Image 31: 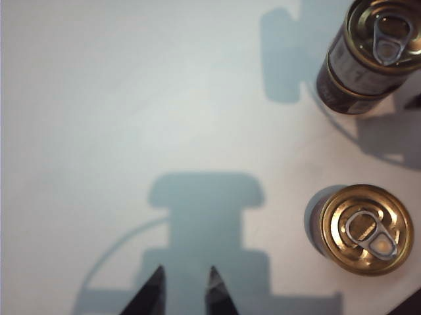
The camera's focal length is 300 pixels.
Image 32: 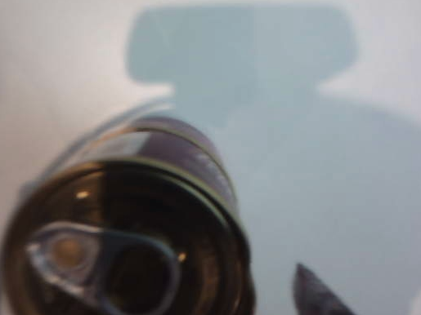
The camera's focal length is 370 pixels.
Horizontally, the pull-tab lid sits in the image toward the left.
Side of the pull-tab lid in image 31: right.
